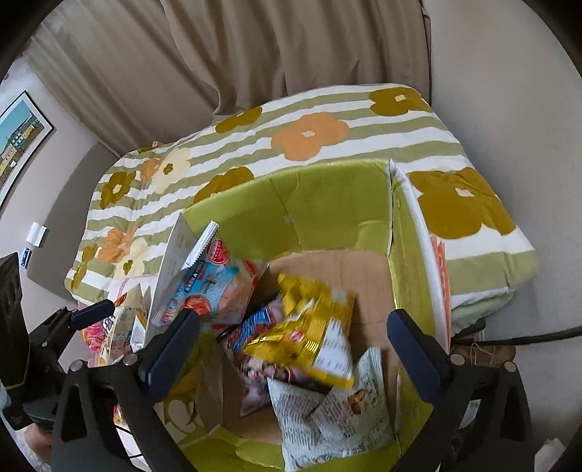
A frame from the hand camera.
Work out how far the surface at [185, 94] is from the camera's viewpoint. [inches]
roughly 38.1 inches
Is the surface at [193, 101] further back in the scene than the surface at [302, 101]?
yes
does the surface at [99, 226] sit closer to the lens than the surface at [469, 209] does
no
Does the surface at [251, 327] lie farther from the camera than the surface at [459, 350]?
no
